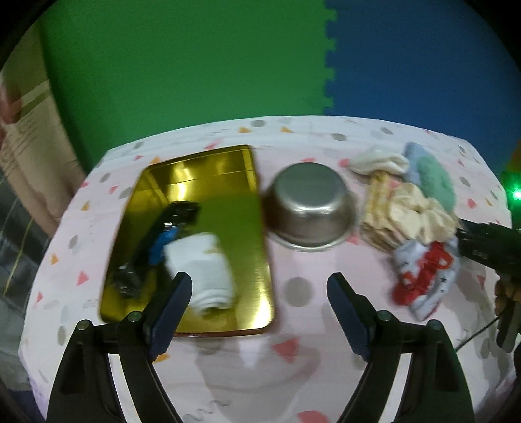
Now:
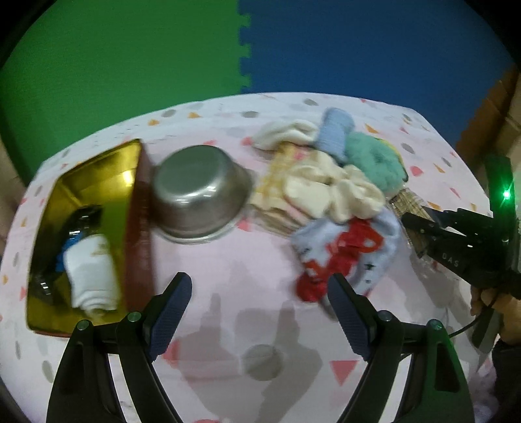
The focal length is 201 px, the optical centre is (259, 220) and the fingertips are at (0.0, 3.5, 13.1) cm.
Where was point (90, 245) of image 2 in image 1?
[201, 242]
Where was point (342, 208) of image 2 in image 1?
[429, 233]
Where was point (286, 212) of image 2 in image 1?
[392, 232]
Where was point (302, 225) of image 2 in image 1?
[401, 243]
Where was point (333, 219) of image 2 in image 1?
[421, 240]
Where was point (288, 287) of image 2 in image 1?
[387, 293]
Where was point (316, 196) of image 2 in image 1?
[412, 221]
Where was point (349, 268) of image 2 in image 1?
[430, 280]
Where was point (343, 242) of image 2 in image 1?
[426, 260]
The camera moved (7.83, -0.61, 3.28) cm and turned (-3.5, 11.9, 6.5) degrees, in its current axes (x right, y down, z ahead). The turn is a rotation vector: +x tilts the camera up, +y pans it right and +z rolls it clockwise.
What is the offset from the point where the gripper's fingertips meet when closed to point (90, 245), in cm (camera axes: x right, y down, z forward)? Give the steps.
Same point in image 1: (201, 242)
Lens distortion: too large to triangulate
Estimated depth ≈ 15.2 cm
Right of the camera ≈ -17.6 cm
Down from the camera ≈ 2.6 cm
From the fingertips = (right, down, depth) - fingertips = (-17.6, 2.6, 15.2) - (0.0, 3.5, 13.1) = (-17.6, -0.9, 2.1) cm
Is that point where the fingertips would close? no
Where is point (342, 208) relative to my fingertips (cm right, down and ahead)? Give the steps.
Same point in image 1: (429, 233)
Lens distortion: too large to triangulate
Estimated depth ≈ 17.4 cm
Right of the camera ≈ 7.7 cm
Down from the camera ≈ -1.1 cm
From the fingertips = (right, down, depth) - fingertips = (7.7, -1.1, 17.4) - (0.0, 3.5, 13.1) = (7.7, -4.6, 4.3) cm
Is that point where the fingertips would close? no
